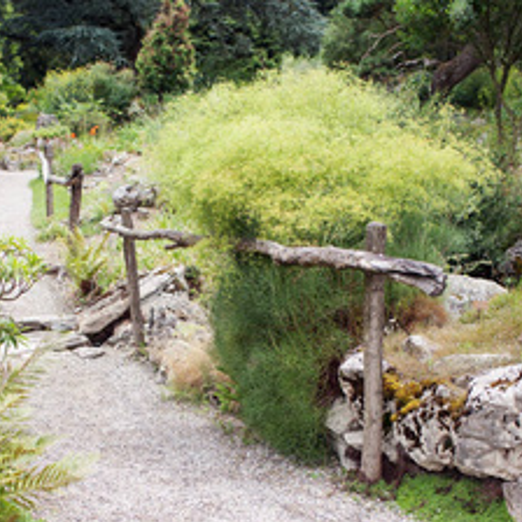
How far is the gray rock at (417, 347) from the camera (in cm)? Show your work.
Endpoints: (403, 347), (434, 347)
Real span ≈ 25.3 cm
Span in the image = 434 - 403 = 31 px
Focal length ≈ 730 px
Depth = focal length × real span / span in the image = 730 × 25.3 / 31 = 595.8 cm
